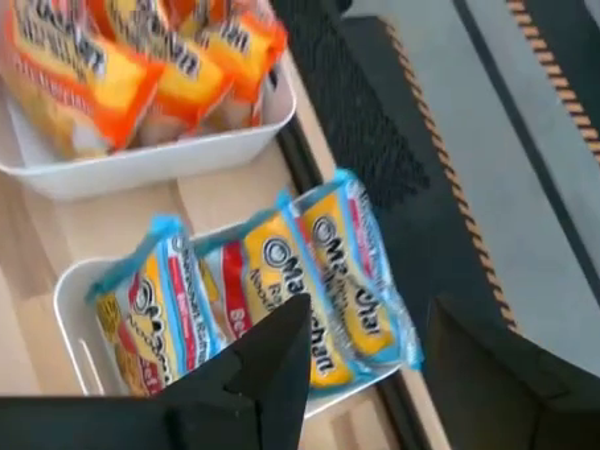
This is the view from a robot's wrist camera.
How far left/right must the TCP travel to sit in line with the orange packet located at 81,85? left: 16.3 cm
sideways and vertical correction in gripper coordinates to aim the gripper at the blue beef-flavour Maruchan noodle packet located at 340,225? left: 0.7 cm; down: 3.3 cm
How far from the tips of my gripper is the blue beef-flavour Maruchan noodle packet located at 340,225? about 17.4 cm
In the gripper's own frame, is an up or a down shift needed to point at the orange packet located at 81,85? up
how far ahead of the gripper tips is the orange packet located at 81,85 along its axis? about 17.6 cm
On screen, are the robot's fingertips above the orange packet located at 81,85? no
